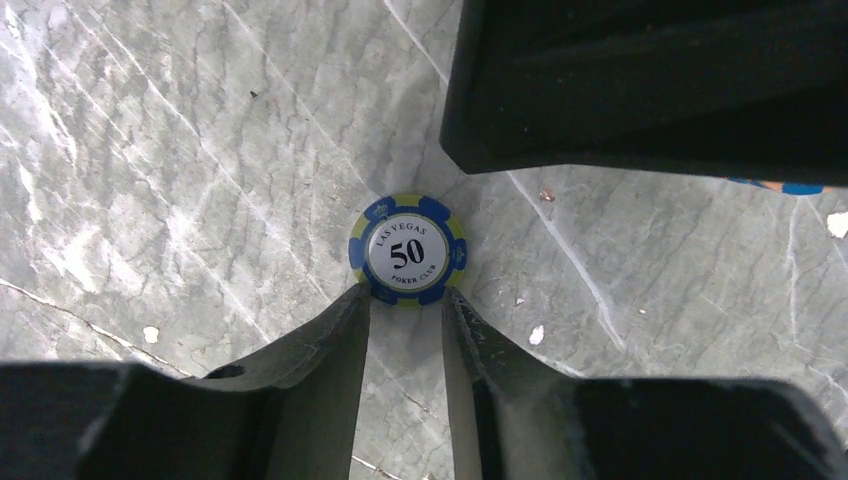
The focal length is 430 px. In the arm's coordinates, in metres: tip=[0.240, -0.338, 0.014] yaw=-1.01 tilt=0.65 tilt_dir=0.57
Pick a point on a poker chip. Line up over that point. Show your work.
Poker chip: pixel (407, 247)
Going straight down, the gripper lands at: (405, 293)
Gap right in the image ~ 0.000 m
Gap up in the image ~ 0.017 m
Image right, in the arm's axes = (cos(yaw), sin(yaw)) = (cos(-1.01), sin(-1.01)) = (0.532, -0.847)
Image up, in the arm's axes = (-sin(yaw), cos(yaw)) = (0.847, 0.532)
Move = gap right * image right + gap up * image up = 0.000 * (0.532, -0.847) + 0.017 * (0.847, 0.532) = (0.014, 0.009) m
Target = tip + move = (0.240, -0.338) + (0.014, 0.009) = (0.254, -0.329) m
Distance to move = sqrt(0.014**2 + 0.009**2) = 0.017 m
Lined up already (within 0.02 m)? 0.017 < 0.02, so yes
